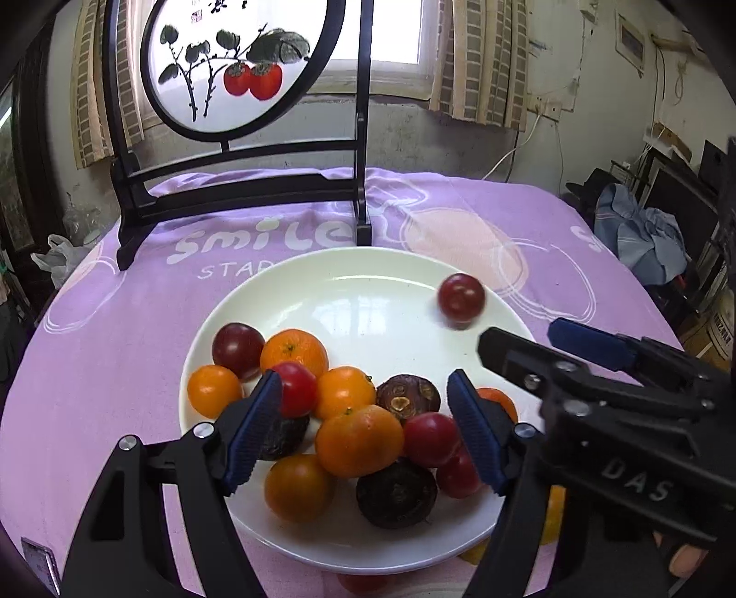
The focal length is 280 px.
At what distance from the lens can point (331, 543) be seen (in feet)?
0.35

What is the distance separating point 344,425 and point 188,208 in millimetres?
366

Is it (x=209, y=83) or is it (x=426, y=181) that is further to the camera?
(x=426, y=181)

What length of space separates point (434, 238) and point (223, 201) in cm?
28.0

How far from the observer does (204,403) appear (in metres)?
0.14

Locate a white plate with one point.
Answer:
(284, 293)

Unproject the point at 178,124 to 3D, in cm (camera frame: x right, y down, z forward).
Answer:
(-24.4, -23.5, 25.8)

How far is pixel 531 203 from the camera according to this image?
16.45 inches

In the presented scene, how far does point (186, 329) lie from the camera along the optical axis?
0.714 feet

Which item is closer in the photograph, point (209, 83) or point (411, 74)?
point (209, 83)

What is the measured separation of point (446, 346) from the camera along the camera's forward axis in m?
0.22

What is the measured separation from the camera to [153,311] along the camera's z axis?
0.23 metres

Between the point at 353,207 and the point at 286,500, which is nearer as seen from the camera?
the point at 286,500

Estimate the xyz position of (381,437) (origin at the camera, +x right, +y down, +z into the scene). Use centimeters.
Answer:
(0.8, 6.1, 11.7)

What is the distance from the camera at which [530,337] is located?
19.1 cm

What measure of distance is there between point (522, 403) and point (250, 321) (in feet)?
0.70

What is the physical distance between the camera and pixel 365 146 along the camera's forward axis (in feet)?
0.97

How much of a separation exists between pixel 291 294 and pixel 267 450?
0.452 ft
